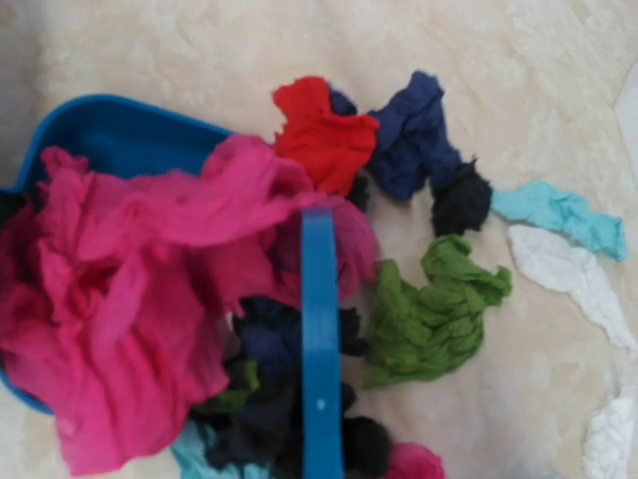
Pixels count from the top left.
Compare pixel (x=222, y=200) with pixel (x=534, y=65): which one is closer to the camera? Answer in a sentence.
Pixel (x=222, y=200) is closer to the camera.
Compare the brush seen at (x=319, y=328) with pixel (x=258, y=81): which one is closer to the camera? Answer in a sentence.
The brush seen at (x=319, y=328) is closer to the camera.
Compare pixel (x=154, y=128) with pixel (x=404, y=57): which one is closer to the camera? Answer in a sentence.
Pixel (x=154, y=128) is closer to the camera.
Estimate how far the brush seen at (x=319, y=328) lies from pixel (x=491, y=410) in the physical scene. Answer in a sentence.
It's about 6.2 in.
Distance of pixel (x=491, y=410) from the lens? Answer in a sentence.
Pixel (x=491, y=410) sits about 8.9 in away.
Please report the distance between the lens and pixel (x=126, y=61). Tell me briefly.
Roughly 8.7 in.
